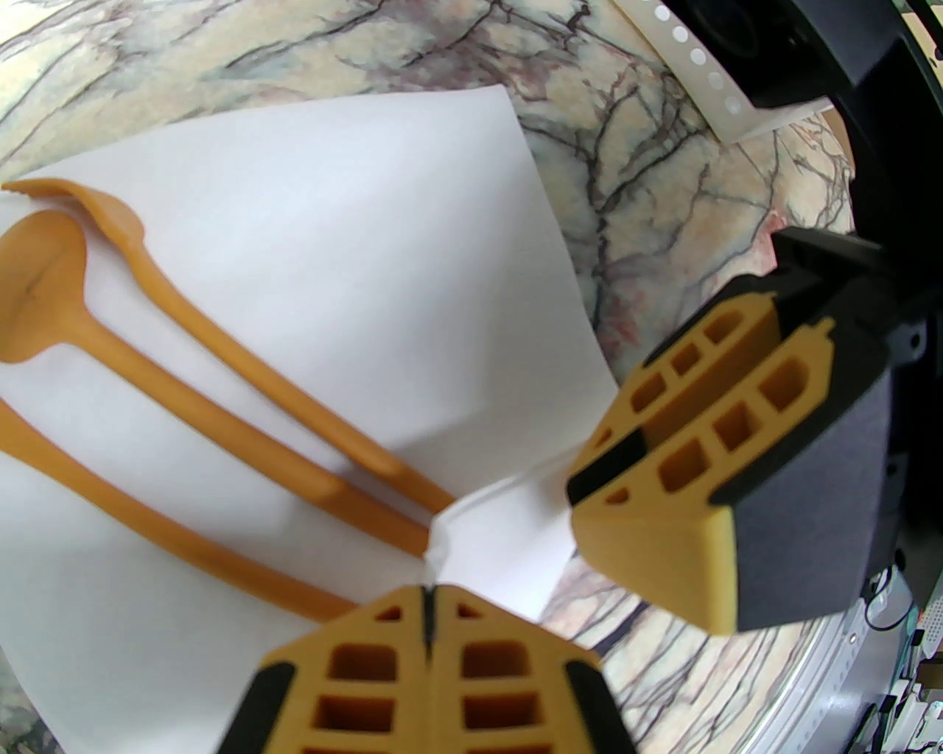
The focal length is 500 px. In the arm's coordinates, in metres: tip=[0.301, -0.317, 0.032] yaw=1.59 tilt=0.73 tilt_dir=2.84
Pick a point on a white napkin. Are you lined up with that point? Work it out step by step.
White napkin: at (378, 244)
Where the gripper would land if it went straight down: (377, 567)
Offset right in the picture ≈ 0.000 m
Offset up in the picture ≈ 0.083 m
Picture right, in the arm's axes = (cos(yaw), sin(yaw)) = (cos(1.59), sin(1.59)) = (-0.019, 1.000)
Picture up, in the arm's axes = (-sin(yaw), cos(yaw)) = (-1.000, -0.019)
Move = offset right × picture right + offset up × picture up = 0.000 × (-0.019, 1.000) + 0.083 × (-1.000, -0.019) = (-0.083, -0.002) m
New position = tip + move = (0.301, -0.317) + (-0.083, -0.002) = (0.218, -0.319) m
Length of the move = √((-0.083)² + (-0.002)²) = 0.083 m
Lined up (within 0.02 m)? 0.083 ≥ 0.02, so no
